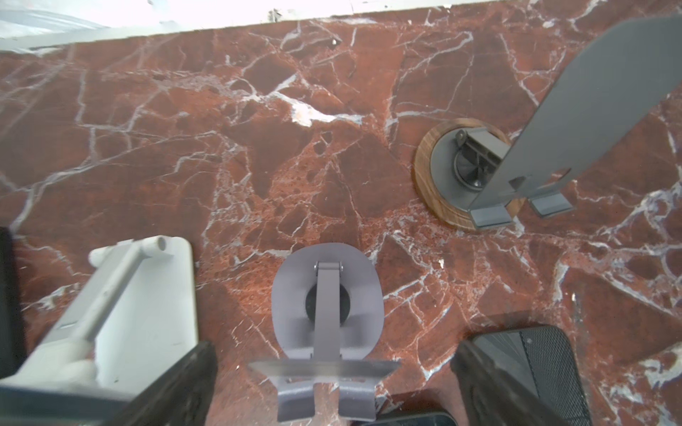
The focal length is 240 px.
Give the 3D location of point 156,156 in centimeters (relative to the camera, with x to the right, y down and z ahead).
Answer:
(-14.9, -4.6, 20.5)

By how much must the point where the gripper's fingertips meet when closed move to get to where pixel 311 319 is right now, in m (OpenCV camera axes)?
(-0.014, 0.022, 0.082)

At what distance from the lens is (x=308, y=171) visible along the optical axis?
0.204 metres

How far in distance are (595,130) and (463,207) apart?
3.28 inches

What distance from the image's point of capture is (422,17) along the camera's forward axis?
244 millimetres

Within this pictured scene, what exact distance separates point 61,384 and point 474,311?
23.2 cm

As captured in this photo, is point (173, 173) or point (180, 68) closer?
point (173, 173)

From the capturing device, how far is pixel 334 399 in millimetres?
166

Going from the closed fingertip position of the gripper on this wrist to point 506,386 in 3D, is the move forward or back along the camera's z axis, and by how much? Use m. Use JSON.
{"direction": "back", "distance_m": 0.026}

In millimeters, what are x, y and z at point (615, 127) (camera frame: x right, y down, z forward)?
(141, -40, 119)

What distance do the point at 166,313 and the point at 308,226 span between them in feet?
0.378

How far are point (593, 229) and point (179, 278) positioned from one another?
0.327 meters

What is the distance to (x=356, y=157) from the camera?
0.208 m

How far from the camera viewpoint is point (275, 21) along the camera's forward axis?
0.852ft

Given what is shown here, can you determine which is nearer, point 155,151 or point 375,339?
point 375,339

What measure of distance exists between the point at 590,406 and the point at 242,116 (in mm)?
337

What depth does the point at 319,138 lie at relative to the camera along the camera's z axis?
0.211 meters

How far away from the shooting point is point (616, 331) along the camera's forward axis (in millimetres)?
179

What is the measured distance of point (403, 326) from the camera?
17.8cm

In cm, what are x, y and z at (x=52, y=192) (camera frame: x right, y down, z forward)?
(-22.9, -1.8, 19.6)

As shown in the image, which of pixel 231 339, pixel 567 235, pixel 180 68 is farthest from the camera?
pixel 180 68

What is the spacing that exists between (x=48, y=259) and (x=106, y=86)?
147mm

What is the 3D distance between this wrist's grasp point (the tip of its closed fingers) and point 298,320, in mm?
88

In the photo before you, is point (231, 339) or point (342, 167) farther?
point (342, 167)

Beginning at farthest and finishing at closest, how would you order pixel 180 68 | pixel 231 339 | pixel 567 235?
pixel 180 68 > pixel 567 235 > pixel 231 339

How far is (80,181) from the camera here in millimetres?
199

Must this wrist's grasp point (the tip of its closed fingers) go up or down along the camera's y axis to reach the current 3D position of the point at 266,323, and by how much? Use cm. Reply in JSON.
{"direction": "down", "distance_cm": 2.4}
